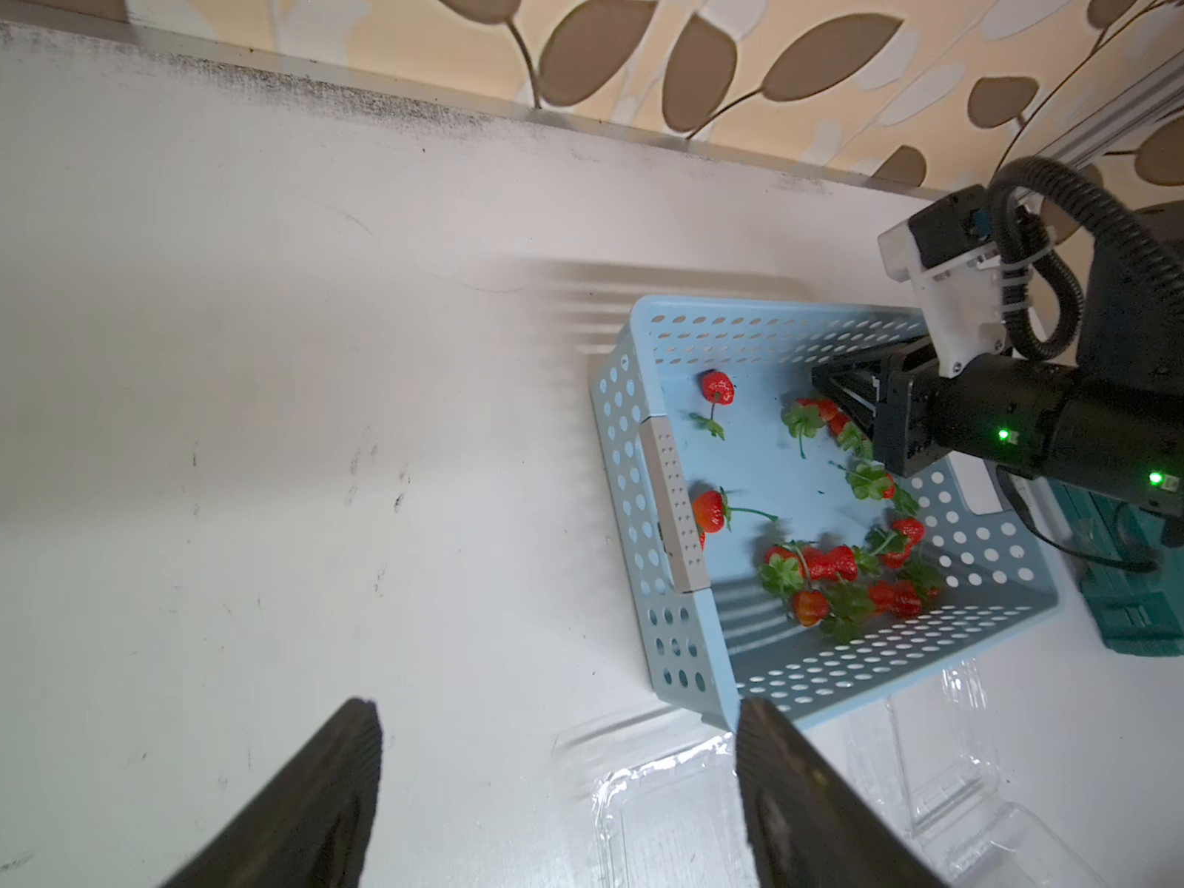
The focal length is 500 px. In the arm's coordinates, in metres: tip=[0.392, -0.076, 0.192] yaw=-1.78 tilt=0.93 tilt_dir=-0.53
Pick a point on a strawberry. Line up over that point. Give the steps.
Strawberry: at (810, 605)
Where the gripper would land: (422, 687)
Gap right in the image: about 0.247 m
Gap up in the image: about 0.041 m
Image right, in the arm's axes = (cos(yaw), sin(yaw)) = (cos(-1.78), sin(-1.78)) = (-0.208, -0.978)
Image up, in the arm's axes = (-sin(yaw), cos(yaw)) = (0.978, -0.208)
Move = gap right * image right + gap up * image up = 0.247 * (-0.208, -0.978) + 0.041 * (0.978, -0.208) = (-0.011, -0.250) m
Goal = tip + move = (0.392, -0.076) + (-0.011, -0.250) = (0.381, -0.326) m
Length of the move = sqrt((-0.011)^2 + (-0.250)^2) = 0.250 m
Already lined up (within 0.02 m)? 0.250 >= 0.02, so no
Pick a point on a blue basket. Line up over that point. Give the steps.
Blue basket: at (707, 337)
Where the gripper would land: (422, 687)
Gap right in the image: about 0.153 m
Gap up in the image: about 0.192 m
Image right, in the arm's axes = (cos(yaw), sin(yaw)) = (cos(-1.78), sin(-1.78)) = (-0.208, -0.978)
Image up, in the arm's axes = (-sin(yaw), cos(yaw)) = (0.978, -0.208)
Move = gap right * image right + gap up * image up = 0.153 * (-0.208, -0.978) + 0.192 * (0.978, -0.208) = (0.156, -0.190) m
Goal = tip + move = (0.392, -0.076) + (0.156, -0.190) = (0.548, -0.266) m
Length of the move = sqrt(0.156^2 + (-0.190)^2) = 0.246 m
Already lined up (within 0.02 m)? 0.246 >= 0.02, so no
